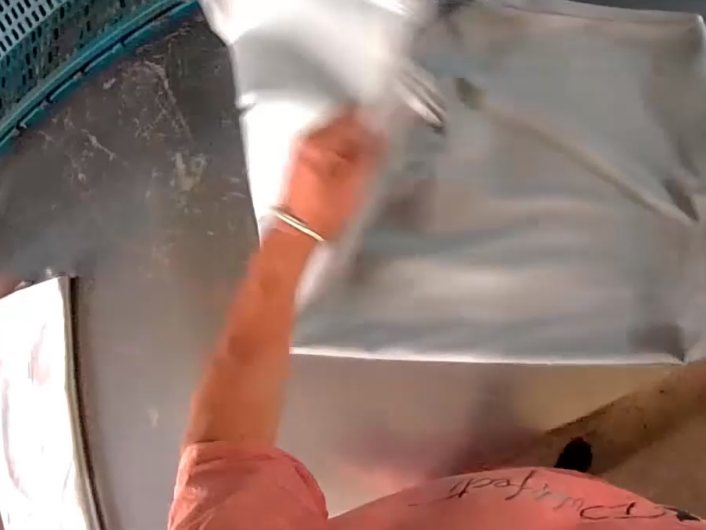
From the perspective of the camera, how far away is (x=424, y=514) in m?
0.241

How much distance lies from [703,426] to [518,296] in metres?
0.985

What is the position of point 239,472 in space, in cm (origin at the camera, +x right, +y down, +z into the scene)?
(-7.9, 12.8, 28.6)

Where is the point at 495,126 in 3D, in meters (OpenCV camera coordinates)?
(0.167, -0.172, 0.555)

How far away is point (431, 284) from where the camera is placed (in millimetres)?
525

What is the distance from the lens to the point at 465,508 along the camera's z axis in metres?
0.241

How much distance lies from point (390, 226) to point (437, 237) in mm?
58

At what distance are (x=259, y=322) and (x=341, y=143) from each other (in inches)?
5.80

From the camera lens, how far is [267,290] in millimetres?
379

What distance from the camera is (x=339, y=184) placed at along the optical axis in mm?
366

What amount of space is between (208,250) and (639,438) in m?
1.215

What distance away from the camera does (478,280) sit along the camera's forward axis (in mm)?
514

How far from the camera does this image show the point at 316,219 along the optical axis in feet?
1.218

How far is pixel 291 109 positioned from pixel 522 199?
28.1cm

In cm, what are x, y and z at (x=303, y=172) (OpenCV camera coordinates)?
(-4.0, -7.0, 36.9)

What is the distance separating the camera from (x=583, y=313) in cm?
47.2

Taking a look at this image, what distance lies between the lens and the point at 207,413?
327mm
